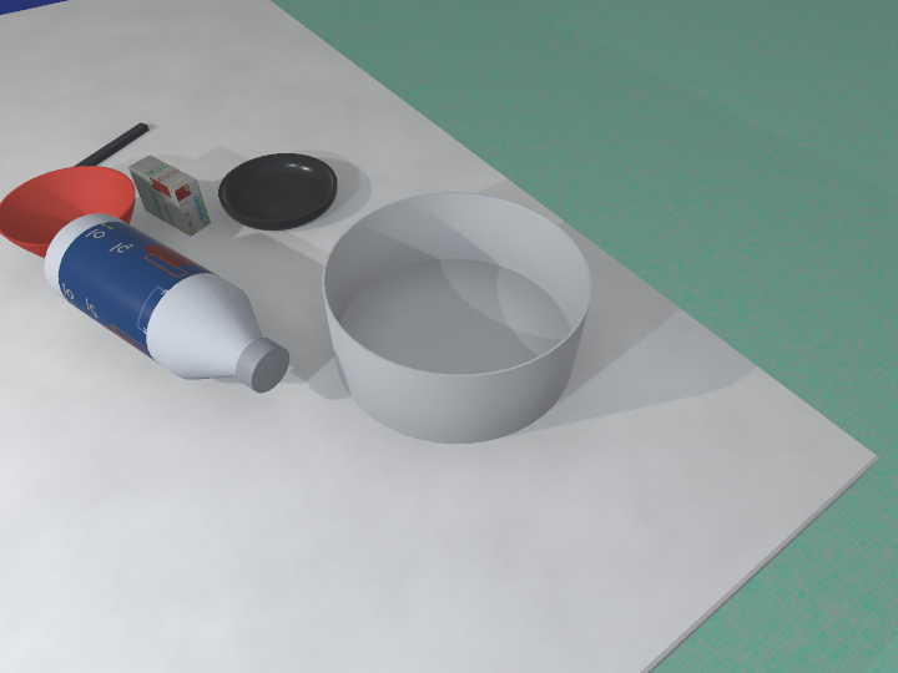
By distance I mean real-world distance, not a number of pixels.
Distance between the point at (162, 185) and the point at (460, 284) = 0.232 meters
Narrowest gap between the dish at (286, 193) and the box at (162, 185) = 0.012 meters
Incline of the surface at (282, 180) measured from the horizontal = 0 degrees
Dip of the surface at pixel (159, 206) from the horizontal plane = 90 degrees
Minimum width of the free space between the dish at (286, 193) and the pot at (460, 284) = 0.082 meters
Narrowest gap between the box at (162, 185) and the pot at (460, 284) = 0.149 meters
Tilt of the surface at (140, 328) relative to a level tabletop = 63 degrees
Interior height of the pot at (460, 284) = 0.058 meters
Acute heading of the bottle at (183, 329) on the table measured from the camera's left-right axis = 35 degrees
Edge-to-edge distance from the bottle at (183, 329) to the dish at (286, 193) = 0.071 meters
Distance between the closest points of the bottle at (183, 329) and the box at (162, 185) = 0.042 meters
